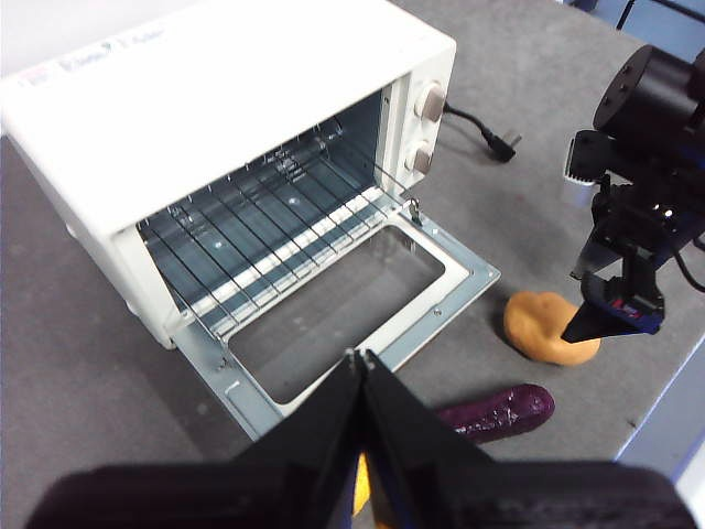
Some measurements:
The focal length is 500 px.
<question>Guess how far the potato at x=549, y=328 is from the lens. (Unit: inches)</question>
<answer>~18.6 inches</answer>
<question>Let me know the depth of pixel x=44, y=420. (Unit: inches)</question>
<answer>~18.1 inches</answer>
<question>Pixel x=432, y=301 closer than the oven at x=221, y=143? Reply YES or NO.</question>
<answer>NO</answer>
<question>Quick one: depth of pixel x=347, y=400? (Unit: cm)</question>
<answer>~10.0 centimetres</answer>
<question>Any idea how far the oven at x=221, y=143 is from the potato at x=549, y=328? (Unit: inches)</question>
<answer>~13.2 inches</answer>
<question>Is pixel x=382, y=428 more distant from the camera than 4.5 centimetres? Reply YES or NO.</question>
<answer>YES</answer>
